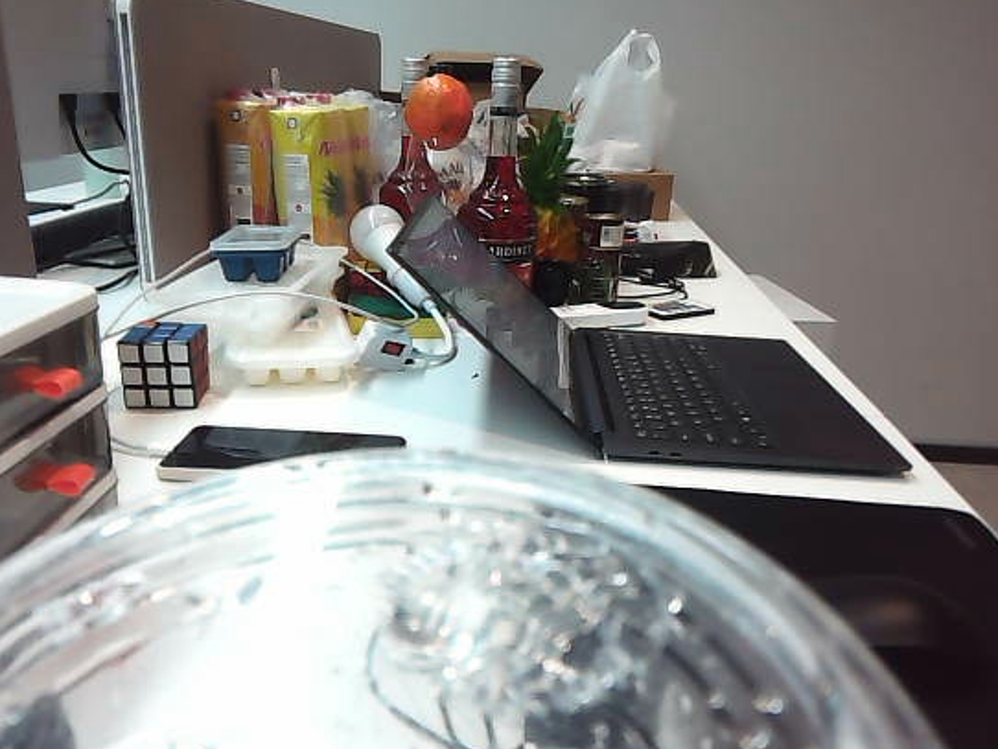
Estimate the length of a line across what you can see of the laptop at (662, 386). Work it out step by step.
True span ≈ 34.2 cm
Edge pixels: (437, 297), (881, 474)
Span in pixels = sqrt((881 - 437)^2 + (474 - 297)^2) = 478 px
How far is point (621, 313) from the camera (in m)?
0.94
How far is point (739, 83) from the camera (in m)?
1.75
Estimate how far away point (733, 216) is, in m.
1.84
